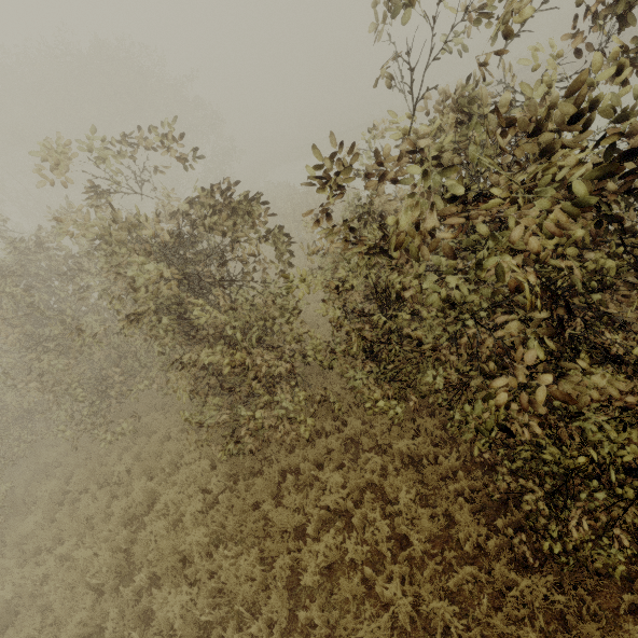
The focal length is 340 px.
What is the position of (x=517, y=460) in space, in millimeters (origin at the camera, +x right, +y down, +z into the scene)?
(2943, 2091, 5160)

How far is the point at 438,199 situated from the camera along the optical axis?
8.42 ft

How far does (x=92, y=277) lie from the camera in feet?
27.1

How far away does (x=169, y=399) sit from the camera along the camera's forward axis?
11.6 meters

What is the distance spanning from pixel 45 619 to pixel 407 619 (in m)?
6.94

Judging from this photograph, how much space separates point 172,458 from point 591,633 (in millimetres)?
9090

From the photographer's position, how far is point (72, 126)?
2395 centimetres

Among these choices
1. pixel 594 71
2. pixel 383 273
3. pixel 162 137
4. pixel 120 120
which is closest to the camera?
pixel 594 71

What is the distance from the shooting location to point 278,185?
2834cm

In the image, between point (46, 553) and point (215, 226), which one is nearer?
point (215, 226)

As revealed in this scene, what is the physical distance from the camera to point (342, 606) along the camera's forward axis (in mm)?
5755

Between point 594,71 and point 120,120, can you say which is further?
point 120,120

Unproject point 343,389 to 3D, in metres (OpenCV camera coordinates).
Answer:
(0.64, 1.86, 9.18)

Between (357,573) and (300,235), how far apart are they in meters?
16.3

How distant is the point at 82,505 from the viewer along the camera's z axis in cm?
918

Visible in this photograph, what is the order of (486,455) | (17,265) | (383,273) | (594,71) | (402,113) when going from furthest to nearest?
(402,113)
(17,265)
(486,455)
(383,273)
(594,71)

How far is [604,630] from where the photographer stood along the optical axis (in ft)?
13.9

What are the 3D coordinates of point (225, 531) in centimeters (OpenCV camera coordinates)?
(-202, 460, 753)

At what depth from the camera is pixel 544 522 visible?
4.09m

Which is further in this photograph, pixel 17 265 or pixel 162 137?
pixel 17 265

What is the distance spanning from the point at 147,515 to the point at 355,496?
5.50 metres
